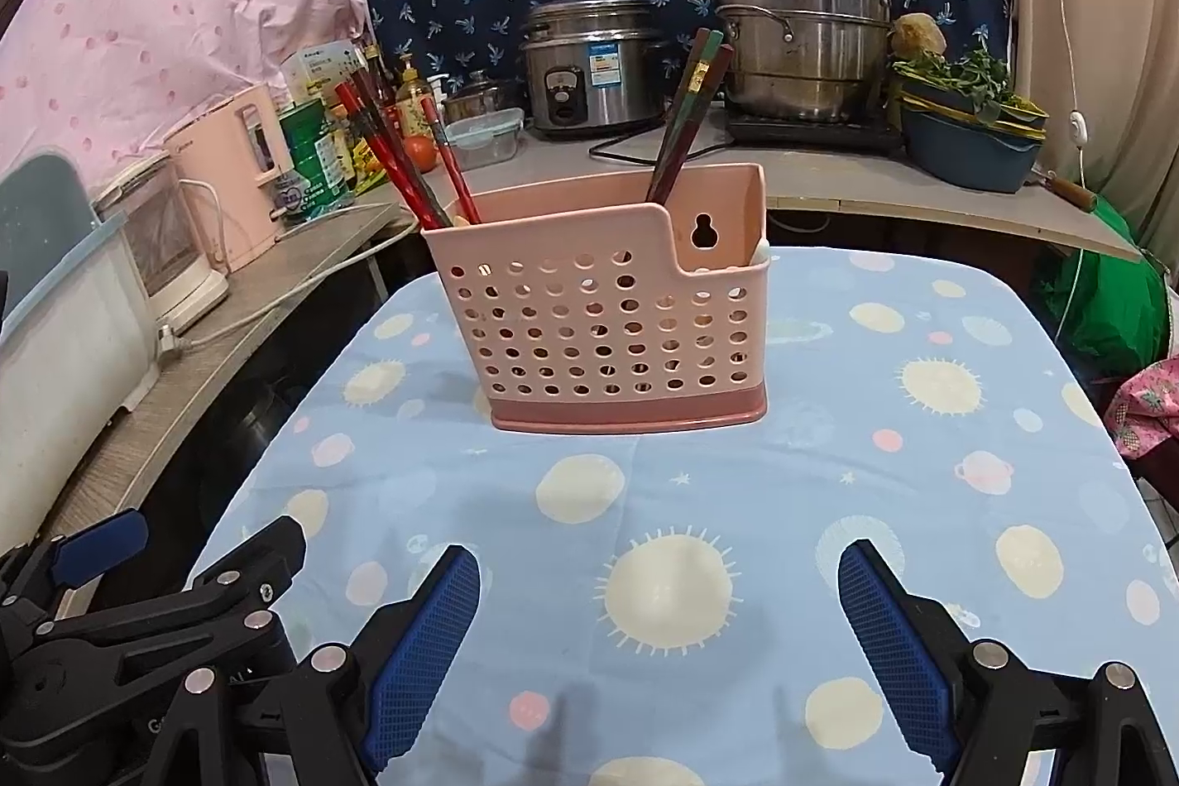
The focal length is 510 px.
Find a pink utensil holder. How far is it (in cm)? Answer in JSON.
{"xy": [625, 324], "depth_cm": 27.3}
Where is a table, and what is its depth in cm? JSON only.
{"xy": [1071, 457], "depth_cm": 26.6}
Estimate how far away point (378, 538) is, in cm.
27.5
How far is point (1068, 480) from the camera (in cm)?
25.3
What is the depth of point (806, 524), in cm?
25.9
